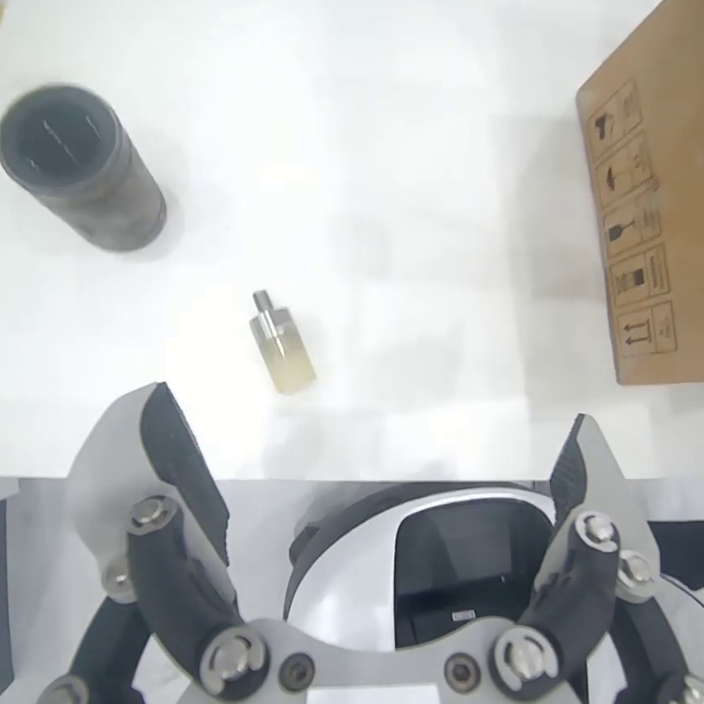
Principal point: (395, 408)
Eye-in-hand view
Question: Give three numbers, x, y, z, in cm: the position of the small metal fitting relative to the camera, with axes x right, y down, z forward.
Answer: (-6.1, -2.9, 22.9)

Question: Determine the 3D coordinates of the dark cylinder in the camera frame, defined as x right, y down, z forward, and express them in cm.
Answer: (-12.9, -9.1, 15.6)

